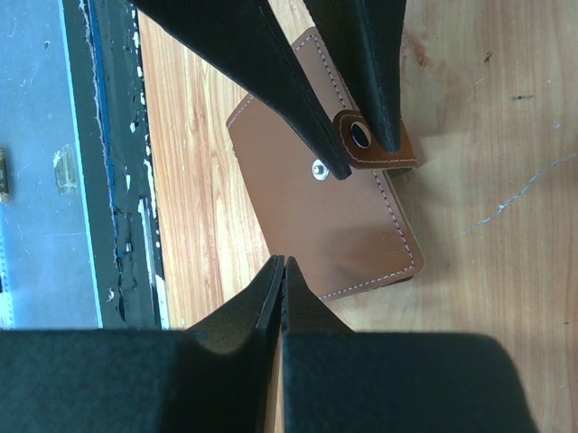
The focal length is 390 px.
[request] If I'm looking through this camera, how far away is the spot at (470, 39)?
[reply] 5.3 in
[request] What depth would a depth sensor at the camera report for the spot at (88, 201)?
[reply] 14.4 in
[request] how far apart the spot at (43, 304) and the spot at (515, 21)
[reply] 22.4 in
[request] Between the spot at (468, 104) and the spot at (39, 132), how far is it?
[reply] 18.1 in
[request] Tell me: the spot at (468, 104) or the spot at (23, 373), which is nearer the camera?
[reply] the spot at (23, 373)
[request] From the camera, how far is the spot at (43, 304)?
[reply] 19.7 in
